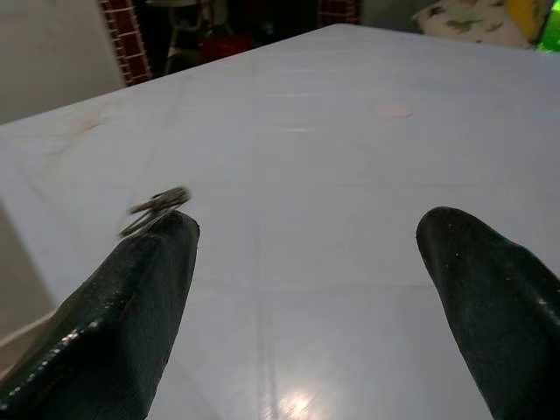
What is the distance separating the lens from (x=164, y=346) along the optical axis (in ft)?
0.254

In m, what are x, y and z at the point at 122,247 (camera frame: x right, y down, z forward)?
(-0.032, 0.009, 0.073)

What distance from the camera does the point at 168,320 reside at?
8.0 cm

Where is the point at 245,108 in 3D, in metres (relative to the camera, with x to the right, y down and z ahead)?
(-0.044, -0.125, 0.461)

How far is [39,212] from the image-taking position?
0.305 m

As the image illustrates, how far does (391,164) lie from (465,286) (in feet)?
0.849

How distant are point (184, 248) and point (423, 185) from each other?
250mm

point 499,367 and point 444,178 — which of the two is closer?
point 499,367

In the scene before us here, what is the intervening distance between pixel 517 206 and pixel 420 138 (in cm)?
12.6

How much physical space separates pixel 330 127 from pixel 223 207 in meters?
0.173

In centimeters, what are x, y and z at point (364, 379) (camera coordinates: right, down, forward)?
(4.0, 8.2, 16.6)

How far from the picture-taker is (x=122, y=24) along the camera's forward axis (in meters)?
0.852

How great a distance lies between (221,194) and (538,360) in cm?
26.3

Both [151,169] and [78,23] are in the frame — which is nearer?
[151,169]

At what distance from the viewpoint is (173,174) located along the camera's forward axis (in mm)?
337

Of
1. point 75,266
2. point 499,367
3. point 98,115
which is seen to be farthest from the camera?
point 98,115

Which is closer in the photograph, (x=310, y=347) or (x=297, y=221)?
(x=310, y=347)

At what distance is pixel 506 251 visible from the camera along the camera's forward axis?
0.072m

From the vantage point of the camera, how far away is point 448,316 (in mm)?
88

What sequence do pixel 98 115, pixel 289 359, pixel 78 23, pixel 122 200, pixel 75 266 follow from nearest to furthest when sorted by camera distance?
pixel 289 359, pixel 75 266, pixel 122 200, pixel 98 115, pixel 78 23

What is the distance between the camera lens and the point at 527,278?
0.213 ft

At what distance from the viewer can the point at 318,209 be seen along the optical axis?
0.278 metres

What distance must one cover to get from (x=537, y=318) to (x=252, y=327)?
0.514ft
